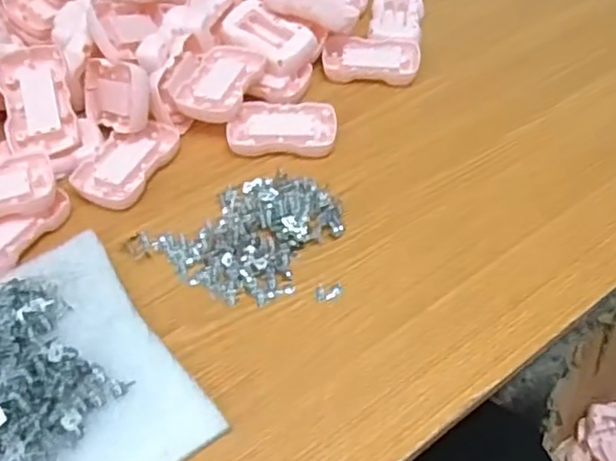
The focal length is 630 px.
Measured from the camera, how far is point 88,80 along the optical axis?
547 millimetres

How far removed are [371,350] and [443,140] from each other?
8.29 inches

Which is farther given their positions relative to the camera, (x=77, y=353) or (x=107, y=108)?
(x=107, y=108)

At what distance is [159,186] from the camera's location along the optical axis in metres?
0.496

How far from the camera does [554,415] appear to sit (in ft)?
2.257

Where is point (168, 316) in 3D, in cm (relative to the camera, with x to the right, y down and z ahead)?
(-9.2, 5.7, 41.6)

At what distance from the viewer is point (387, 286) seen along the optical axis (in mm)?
427

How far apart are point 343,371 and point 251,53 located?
31.3 cm

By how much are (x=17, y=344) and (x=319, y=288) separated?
191 mm

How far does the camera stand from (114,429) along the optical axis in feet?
1.191

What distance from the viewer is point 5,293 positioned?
0.417 m

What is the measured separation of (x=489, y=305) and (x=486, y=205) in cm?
9.3

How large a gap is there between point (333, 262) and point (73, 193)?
20.7 centimetres

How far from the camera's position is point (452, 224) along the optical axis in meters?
0.465

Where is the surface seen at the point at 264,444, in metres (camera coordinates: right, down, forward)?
(-0.025, 0.122, 0.359)

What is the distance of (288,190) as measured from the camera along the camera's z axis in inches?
18.98

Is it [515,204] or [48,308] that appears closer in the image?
[48,308]

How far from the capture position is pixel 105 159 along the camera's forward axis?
1.658 ft

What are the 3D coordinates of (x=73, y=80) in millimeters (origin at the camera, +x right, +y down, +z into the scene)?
(-200, -128, 538)

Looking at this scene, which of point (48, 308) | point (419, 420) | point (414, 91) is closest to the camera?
point (419, 420)

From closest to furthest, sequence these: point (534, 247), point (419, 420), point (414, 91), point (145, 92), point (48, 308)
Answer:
point (419, 420) → point (48, 308) → point (534, 247) → point (145, 92) → point (414, 91)

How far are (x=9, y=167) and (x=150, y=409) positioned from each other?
0.234 meters

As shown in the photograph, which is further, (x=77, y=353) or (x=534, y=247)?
(x=534, y=247)
